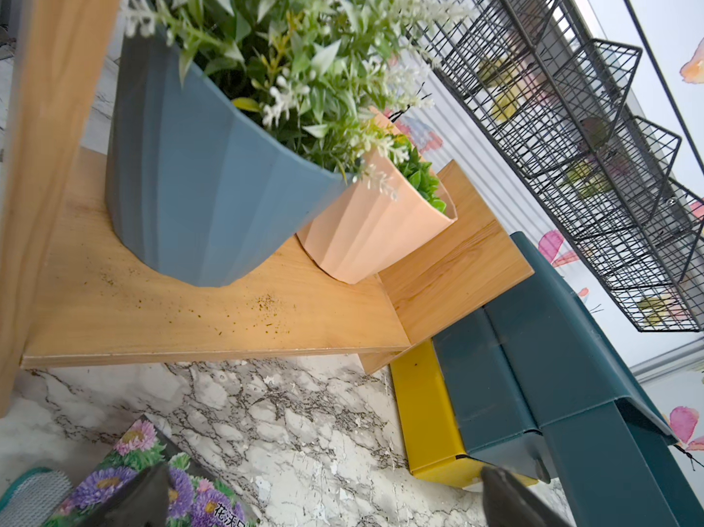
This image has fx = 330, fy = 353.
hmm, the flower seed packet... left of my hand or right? Left
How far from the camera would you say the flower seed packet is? Approx. 213 millimeters
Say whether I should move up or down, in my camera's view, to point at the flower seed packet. Down
